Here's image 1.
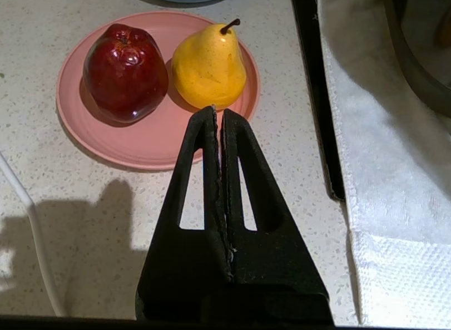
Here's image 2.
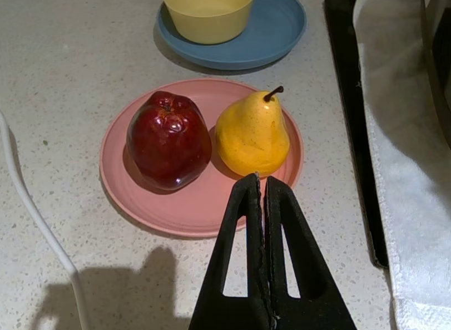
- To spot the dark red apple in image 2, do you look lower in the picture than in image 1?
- yes
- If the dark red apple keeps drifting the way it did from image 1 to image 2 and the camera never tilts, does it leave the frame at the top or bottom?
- bottom
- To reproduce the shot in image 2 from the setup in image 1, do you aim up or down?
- up
